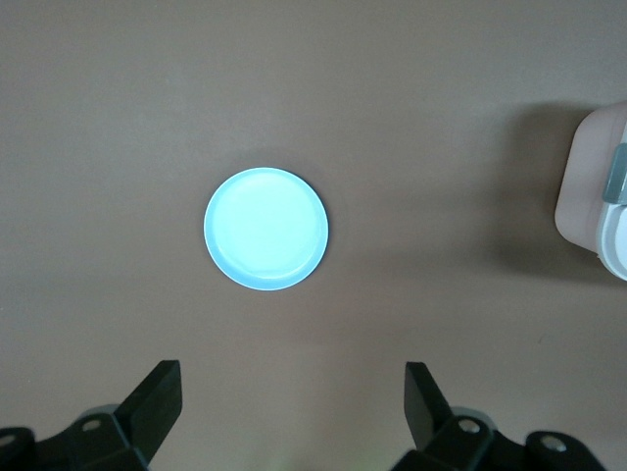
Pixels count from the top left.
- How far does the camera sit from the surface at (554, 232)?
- 574 millimeters
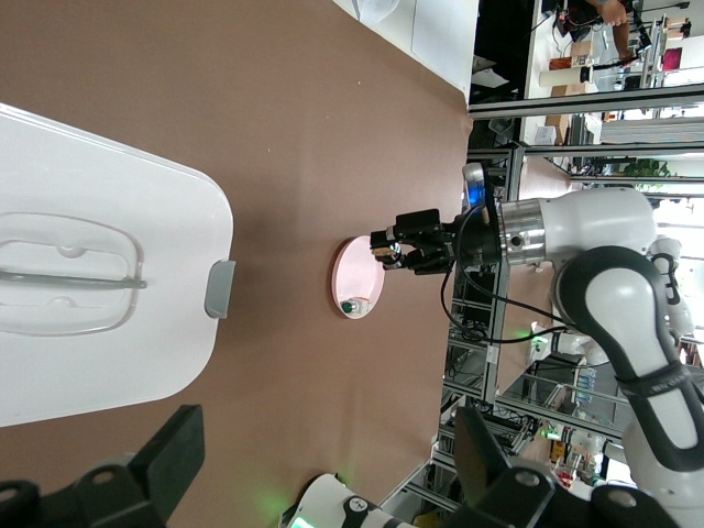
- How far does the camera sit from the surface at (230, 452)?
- 715 millimeters
